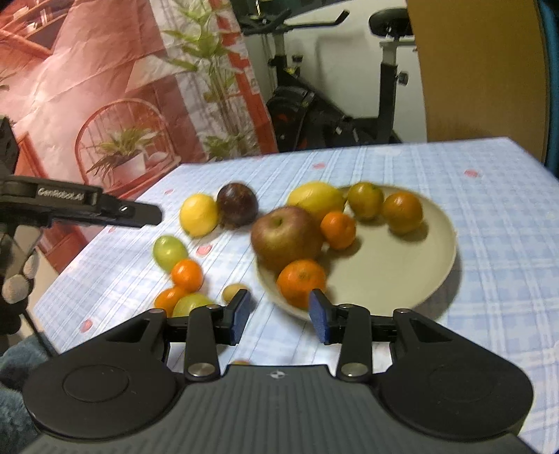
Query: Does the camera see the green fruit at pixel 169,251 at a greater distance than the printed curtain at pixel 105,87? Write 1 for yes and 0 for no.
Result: 0
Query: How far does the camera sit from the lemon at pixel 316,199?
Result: 26.6cm
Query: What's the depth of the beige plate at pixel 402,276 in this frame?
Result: 21.2cm
